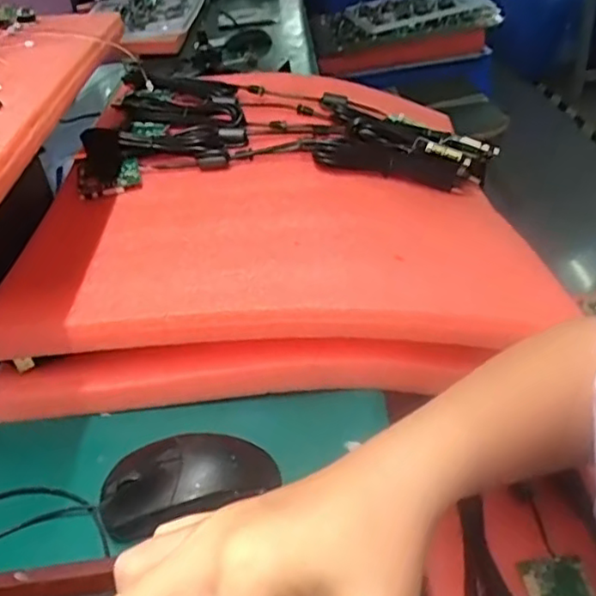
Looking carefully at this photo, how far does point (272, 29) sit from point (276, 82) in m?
0.550

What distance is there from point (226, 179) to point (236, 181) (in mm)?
14

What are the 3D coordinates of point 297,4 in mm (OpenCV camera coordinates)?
(-1, -677, 1463)

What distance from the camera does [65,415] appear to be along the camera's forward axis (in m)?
0.478

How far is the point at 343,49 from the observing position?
172.0 centimetres

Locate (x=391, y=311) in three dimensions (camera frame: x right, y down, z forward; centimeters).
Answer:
(6.3, 0.9, 43.4)

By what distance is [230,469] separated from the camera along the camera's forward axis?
394 millimetres

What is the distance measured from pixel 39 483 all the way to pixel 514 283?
0.370 metres

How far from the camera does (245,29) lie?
125.6 cm

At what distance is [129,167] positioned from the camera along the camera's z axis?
2.029 ft

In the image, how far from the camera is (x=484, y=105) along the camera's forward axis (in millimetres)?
1429

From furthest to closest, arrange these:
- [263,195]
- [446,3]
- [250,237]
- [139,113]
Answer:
1. [446,3]
2. [139,113]
3. [263,195]
4. [250,237]

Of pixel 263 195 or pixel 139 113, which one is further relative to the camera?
pixel 139 113

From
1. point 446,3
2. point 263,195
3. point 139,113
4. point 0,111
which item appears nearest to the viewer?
point 0,111

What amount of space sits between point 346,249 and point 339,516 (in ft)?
0.946

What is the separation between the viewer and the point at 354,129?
0.643 meters

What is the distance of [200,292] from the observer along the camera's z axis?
456 mm

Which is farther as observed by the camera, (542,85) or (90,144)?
(542,85)

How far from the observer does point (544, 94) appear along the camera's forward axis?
230.1 centimetres

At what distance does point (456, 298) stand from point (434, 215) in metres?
0.145

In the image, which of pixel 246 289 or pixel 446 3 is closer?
pixel 246 289

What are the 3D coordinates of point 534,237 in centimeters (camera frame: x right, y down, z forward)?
(86.0, -22.0, 233.4)

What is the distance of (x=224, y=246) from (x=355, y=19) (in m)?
1.484
